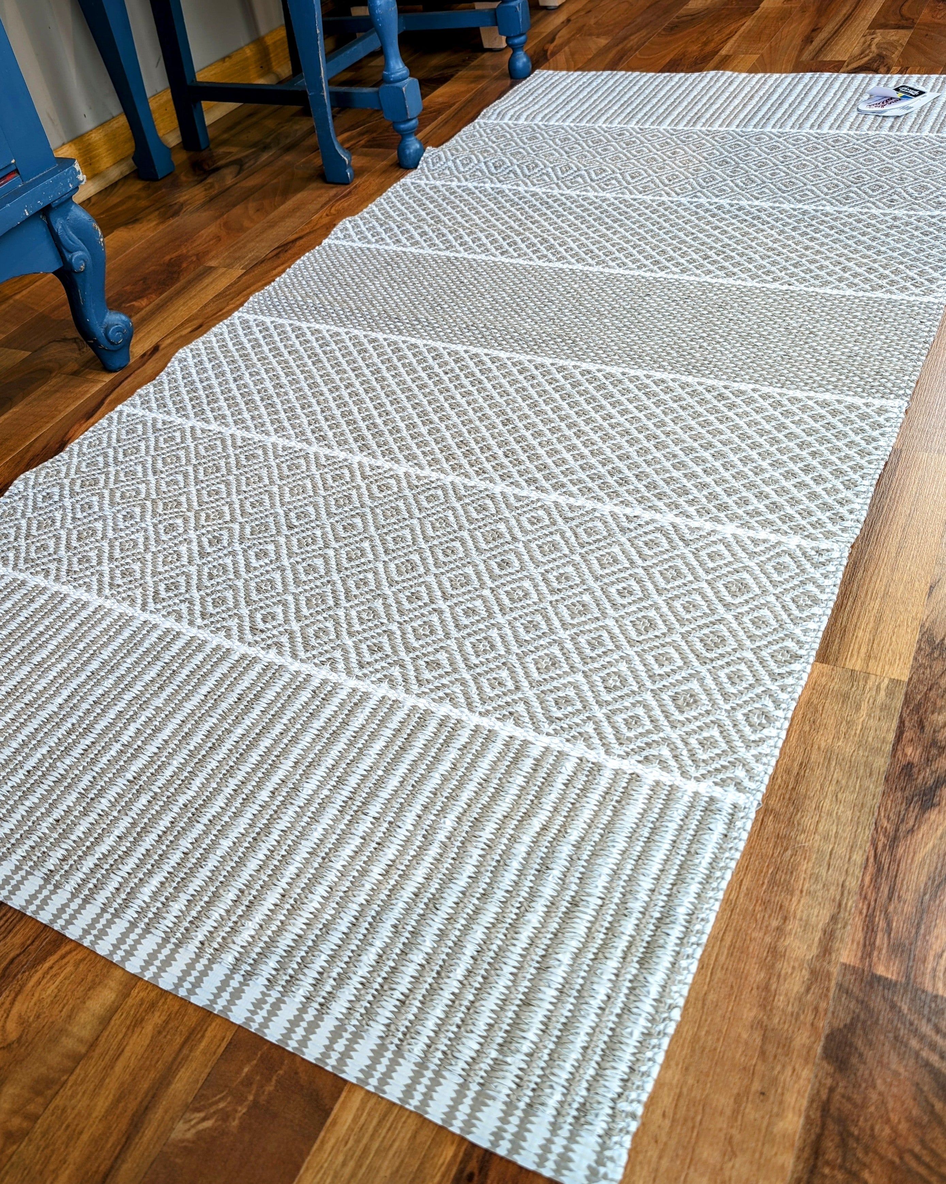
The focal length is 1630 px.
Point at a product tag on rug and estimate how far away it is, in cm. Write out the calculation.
Position in the image: (895, 100)
Endpoints: (857, 104), (938, 95)
Apparent size = sqrt((938 - 857)^2 + (104 - 95)^2) = 81 px
Real size ≈ 11.0 cm
Distance = focal length * real size / apparent size = 1630 * 11.0 / 81 = 221.4 cm
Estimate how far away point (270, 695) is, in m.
1.400
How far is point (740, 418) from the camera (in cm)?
160.9
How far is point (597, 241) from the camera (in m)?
1.936
